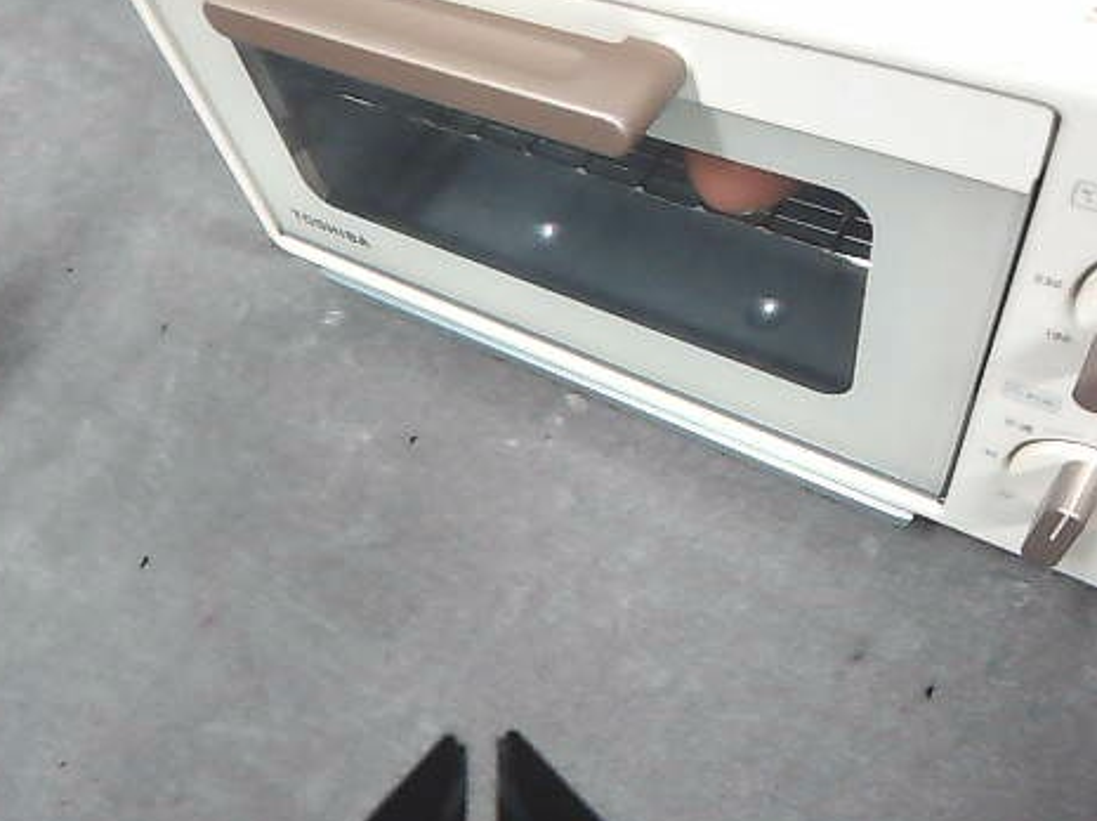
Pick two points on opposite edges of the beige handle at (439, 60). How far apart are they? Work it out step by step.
Actual size ≈ 2.5 cm
Edge pixels: (430, 99), (454, 3)
Apparent size = √((454 − 430)² + (99 − 3)²) = 99 px
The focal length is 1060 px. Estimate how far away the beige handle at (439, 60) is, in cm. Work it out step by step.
Depth = focal length × actual size / apparent size = 1060 × 2.5 / 99 = 26.8 cm
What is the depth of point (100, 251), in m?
0.542
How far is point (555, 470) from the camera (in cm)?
42.2
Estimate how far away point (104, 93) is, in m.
0.604
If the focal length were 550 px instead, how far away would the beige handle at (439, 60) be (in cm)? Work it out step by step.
Depth = focal length × actual size / apparent size = 550 × 2.5 / 99 = 13.9 cm
